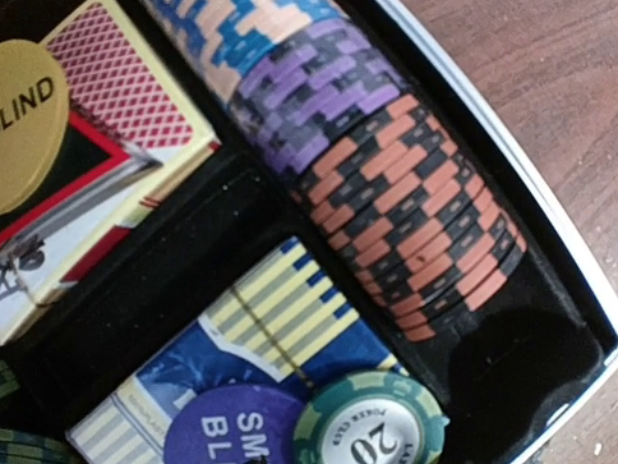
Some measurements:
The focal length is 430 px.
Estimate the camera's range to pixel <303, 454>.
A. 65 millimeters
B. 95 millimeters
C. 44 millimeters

B. 95 millimeters

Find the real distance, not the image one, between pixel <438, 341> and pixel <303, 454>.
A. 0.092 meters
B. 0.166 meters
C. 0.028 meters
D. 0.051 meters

D. 0.051 meters

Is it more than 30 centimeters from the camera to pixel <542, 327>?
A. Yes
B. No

B. No

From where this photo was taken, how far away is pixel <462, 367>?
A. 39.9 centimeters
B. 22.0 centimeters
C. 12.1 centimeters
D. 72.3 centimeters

C. 12.1 centimeters

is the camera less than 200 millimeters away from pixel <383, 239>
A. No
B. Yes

B. Yes

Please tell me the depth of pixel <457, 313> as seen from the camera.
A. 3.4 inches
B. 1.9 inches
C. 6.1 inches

A. 3.4 inches

